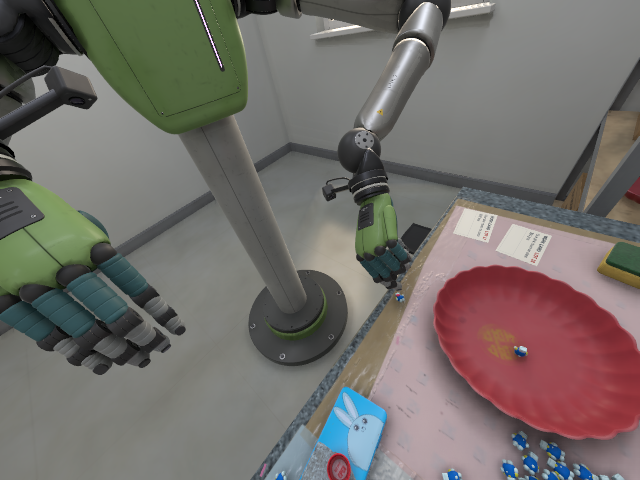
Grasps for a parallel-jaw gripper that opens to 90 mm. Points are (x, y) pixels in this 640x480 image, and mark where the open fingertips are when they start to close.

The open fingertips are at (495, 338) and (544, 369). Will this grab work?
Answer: Yes

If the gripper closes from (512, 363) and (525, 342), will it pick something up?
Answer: Yes

